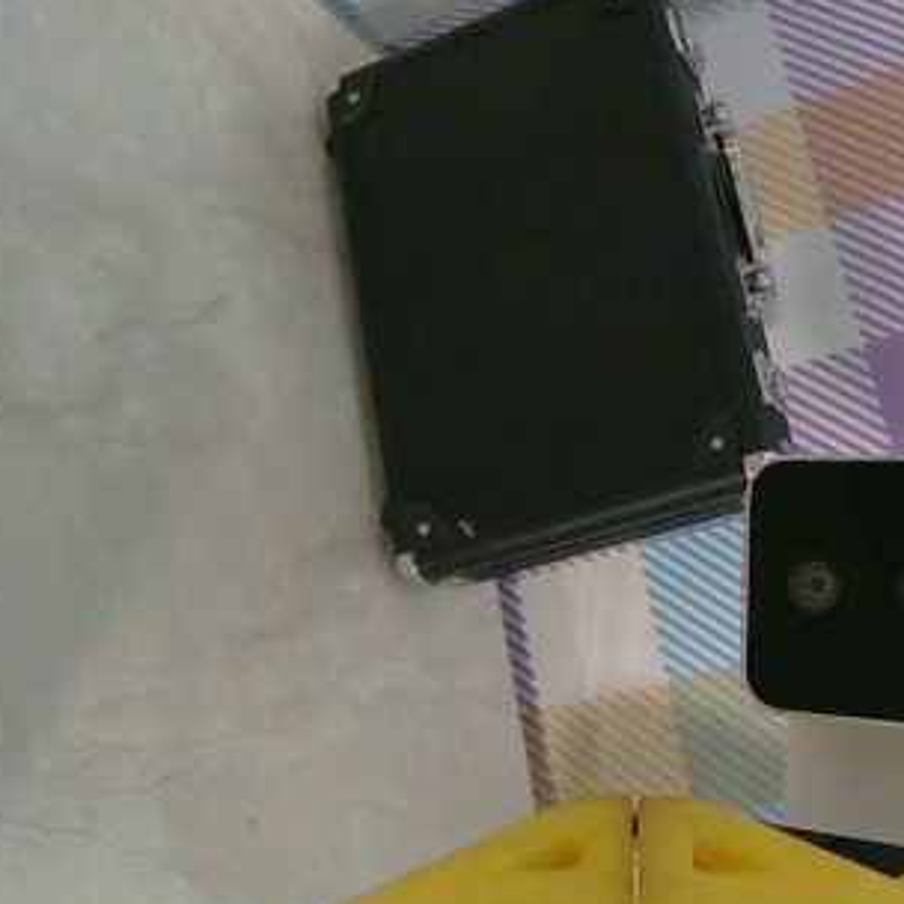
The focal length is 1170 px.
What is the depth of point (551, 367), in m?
0.586
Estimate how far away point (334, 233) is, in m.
0.661
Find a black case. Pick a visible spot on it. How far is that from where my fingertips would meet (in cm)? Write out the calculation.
Where the fingertips would meet: pixel (638, 864), depth: about 9.3 cm
Black case: pixel (557, 257), depth: about 59.7 cm
Ahead = object depth - fingertip depth = 59.7 - 9.3 = 50.4 cm
Right of the fingertips: about -3.7 cm
Down from the fingertips: about -12.0 cm
Total distance = sqrt(ahead^2 + right^2 + down^2) = sqrt(50.4^2 + (-3.7)^2 + (-12.0)^2) = 51.9 cm
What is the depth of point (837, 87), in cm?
78.6
